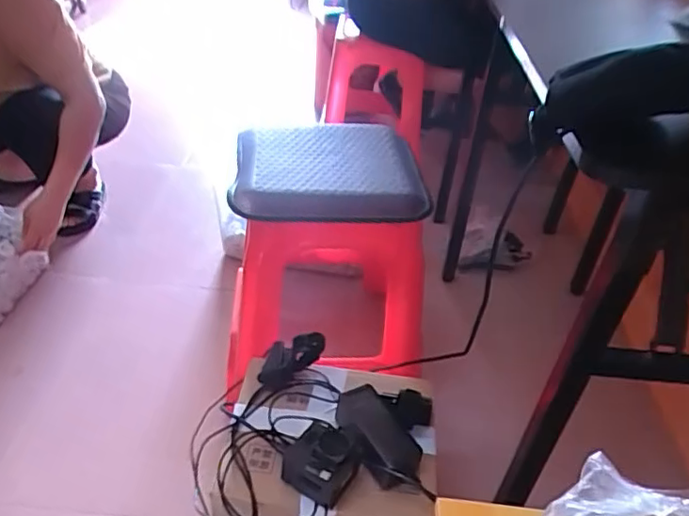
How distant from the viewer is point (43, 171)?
1430 mm

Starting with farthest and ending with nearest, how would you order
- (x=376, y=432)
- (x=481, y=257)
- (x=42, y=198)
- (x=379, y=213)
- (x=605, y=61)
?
(x=481, y=257)
(x=42, y=198)
(x=379, y=213)
(x=376, y=432)
(x=605, y=61)

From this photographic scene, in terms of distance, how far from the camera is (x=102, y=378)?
4.711 ft

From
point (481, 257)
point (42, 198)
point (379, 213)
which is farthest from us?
point (481, 257)

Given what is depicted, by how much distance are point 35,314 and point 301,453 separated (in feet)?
3.585

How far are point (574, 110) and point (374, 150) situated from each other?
0.570 m

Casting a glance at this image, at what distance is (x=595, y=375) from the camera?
652 mm

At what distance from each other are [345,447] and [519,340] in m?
0.827

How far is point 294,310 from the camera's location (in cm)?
159.8

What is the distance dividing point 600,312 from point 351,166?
0.534 m

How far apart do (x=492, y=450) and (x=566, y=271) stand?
20.35 inches

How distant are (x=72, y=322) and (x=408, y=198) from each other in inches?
41.65

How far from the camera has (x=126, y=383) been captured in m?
1.428

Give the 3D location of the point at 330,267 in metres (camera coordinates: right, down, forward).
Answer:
(-0.035, 0.026, 1.484)

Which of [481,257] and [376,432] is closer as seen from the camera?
[376,432]

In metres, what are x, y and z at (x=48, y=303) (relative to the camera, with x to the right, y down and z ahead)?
(-0.791, 0.122, 1.530)

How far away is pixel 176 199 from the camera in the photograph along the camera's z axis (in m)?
1.860

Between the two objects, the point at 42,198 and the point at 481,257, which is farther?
the point at 481,257

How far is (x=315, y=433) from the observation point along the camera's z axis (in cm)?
74.2

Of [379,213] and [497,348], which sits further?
[497,348]

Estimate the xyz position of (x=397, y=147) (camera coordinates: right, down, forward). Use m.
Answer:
(0.102, -0.211, 1.094)

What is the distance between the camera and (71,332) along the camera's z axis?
59.89 inches

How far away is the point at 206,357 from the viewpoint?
1447mm
